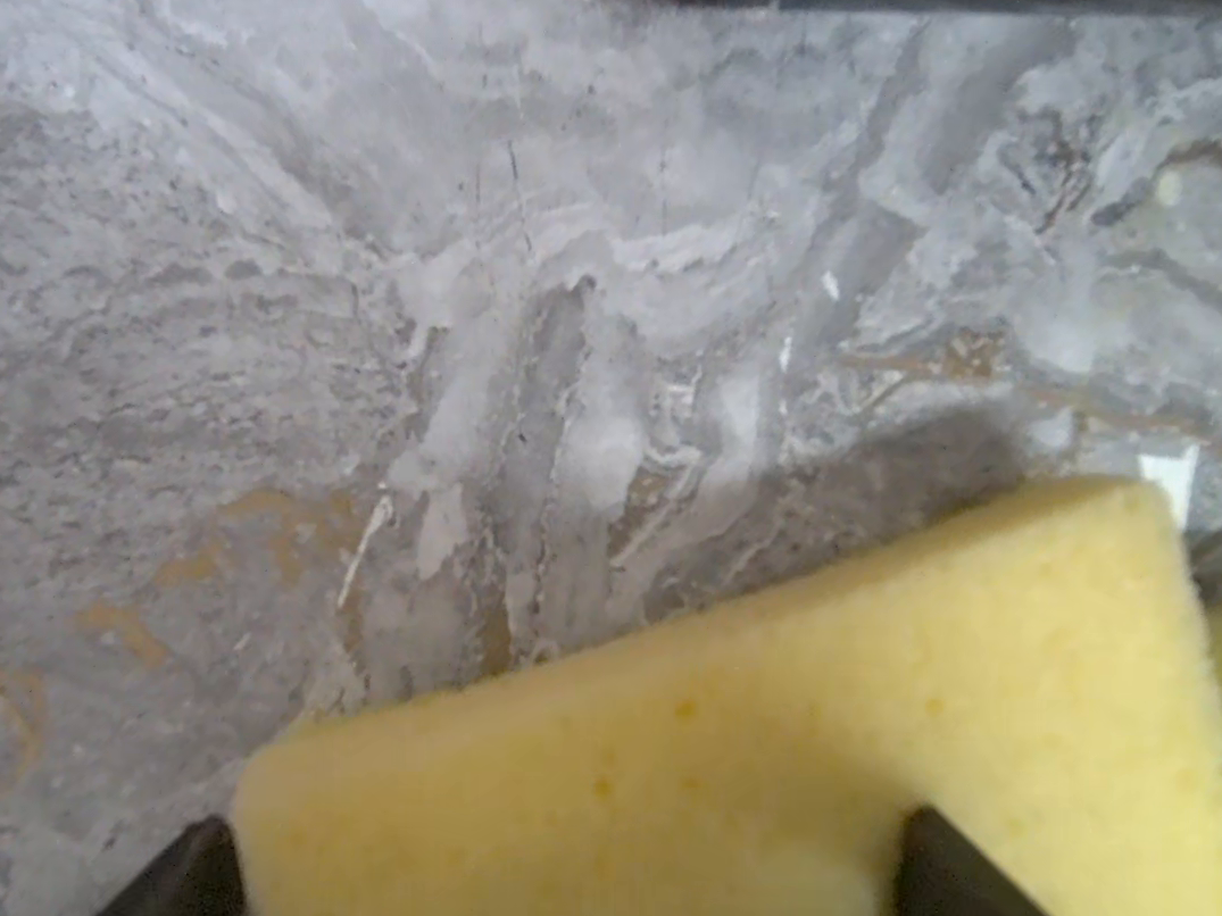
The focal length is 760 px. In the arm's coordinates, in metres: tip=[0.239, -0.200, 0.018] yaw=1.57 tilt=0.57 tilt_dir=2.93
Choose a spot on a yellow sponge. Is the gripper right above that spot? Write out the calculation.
Yellow sponge: pixel (568, 865)
Spot straight below the gripper: (561, 847)
Error right in the picture ≈ 0.000 m
Error up in the picture ≈ 0.003 m
Picture right, in the arm's axes = (cos(yaw), sin(yaw)) = (cos(1.57), sin(1.57)) = (0.001, 1.000)
Picture up, in the arm's axes = (-sin(yaw), cos(yaw)) = (-1.000, 0.001)
Move = error right × picture right + error up × picture up = 0.000 × (0.001, 1.000) + 0.003 × (-1.000, 0.001) = (-0.003, 0.000) m
Goal = tip + move = (0.239, -0.200) + (-0.003, 0.000) = (0.236, -0.200) m
Distance to move = √((-0.003)² + 0.000²) = 0.003 m
Lined up (within 0.02 m)? 0.003 < 0.02, so yes
